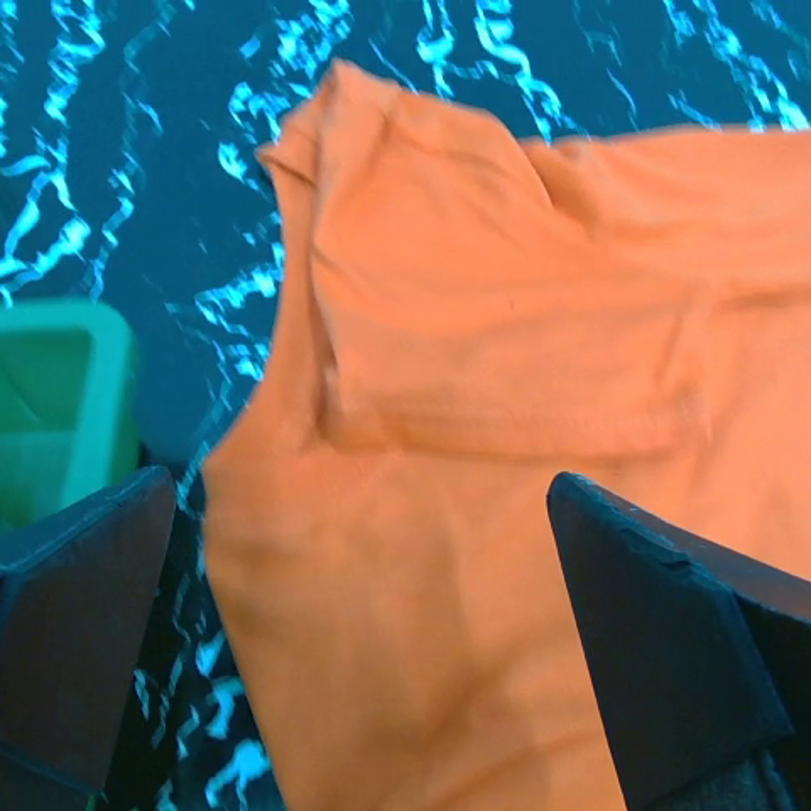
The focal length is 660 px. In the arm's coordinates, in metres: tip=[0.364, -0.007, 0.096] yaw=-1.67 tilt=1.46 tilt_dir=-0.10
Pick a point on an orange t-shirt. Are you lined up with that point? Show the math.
Orange t-shirt: pixel (663, 316)
Spot straight below the gripper: (366, 602)
Error right in the picture ≈ 0.122 m
Error up in the picture ≈ 0.118 m
Picture right, in the arm's axes = (cos(yaw), sin(yaw)) = (cos(-1.67), sin(-1.67)) = (-0.099, -0.995)
Picture up, in the arm's axes = (-sin(yaw), cos(yaw)) = (0.995, -0.099)
Move = error right × picture right + error up × picture up = 0.122 × (-0.099, -0.995) + 0.118 × (0.995, -0.099) = (0.105, -0.133) m
New position = tip + move = (0.364, -0.007) + (0.105, -0.133) = (0.469, -0.140) m
Distance to move = √(0.105² + (-0.133)²) = 0.169 m
Lined up (within 0.02 m)? 0.169 ≥ 0.02, so no
